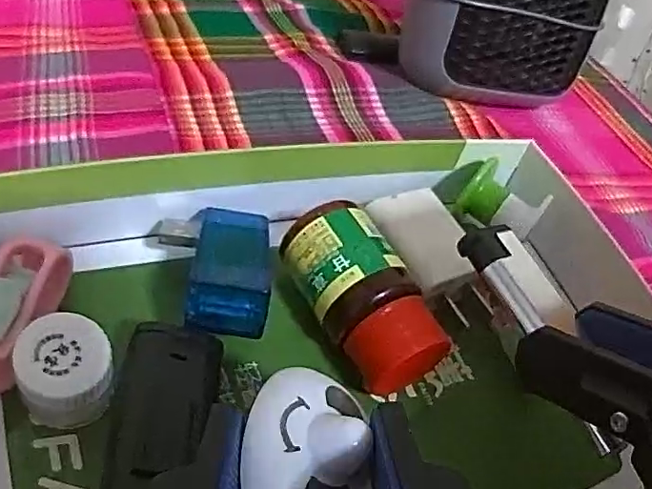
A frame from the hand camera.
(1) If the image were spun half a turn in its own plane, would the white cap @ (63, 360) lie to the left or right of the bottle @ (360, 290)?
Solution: right
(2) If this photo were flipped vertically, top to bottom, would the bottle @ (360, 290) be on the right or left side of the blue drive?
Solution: right
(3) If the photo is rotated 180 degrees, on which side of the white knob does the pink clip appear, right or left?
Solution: right
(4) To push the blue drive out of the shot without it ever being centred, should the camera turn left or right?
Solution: right
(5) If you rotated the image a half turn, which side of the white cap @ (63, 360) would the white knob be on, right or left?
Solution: left
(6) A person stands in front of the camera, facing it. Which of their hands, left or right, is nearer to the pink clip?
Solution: right
